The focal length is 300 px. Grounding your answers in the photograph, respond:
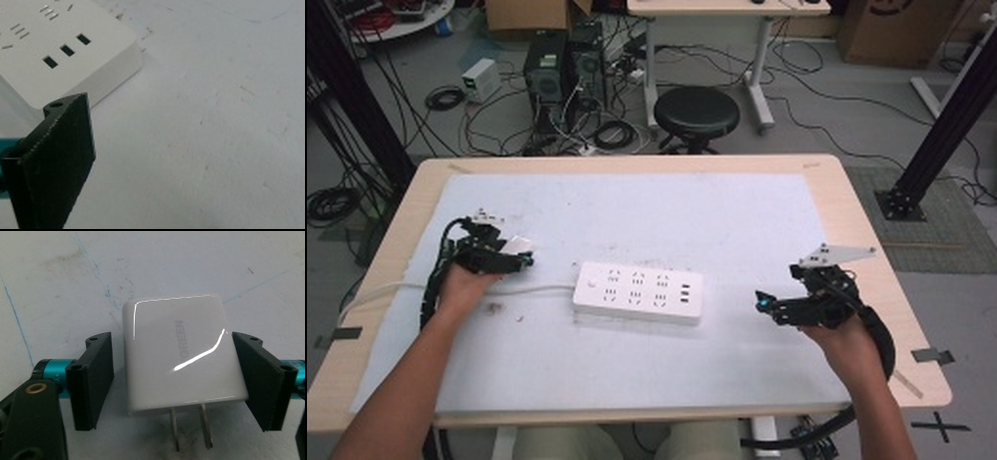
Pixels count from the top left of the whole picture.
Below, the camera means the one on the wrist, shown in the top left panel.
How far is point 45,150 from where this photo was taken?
8.2cm

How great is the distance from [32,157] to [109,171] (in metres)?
0.124

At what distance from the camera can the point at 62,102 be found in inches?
4.09

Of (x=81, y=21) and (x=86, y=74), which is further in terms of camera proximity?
(x=81, y=21)

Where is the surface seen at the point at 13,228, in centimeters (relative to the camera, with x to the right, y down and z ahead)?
(-8.2, 6.7, 18.5)

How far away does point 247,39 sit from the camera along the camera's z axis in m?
0.245

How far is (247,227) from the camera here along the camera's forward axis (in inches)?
6.68

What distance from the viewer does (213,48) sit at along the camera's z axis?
24.3cm

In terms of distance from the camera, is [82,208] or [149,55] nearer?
[82,208]

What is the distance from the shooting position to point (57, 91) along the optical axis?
0.647 feet

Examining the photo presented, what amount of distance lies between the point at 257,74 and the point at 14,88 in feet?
0.554

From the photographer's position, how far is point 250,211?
0.571 feet

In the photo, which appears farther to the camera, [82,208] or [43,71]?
[43,71]

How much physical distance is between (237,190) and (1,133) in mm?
165

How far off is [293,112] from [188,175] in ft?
0.288

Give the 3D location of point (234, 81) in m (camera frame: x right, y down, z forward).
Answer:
(0.062, -0.025, 0.224)

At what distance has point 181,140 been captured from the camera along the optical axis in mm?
204
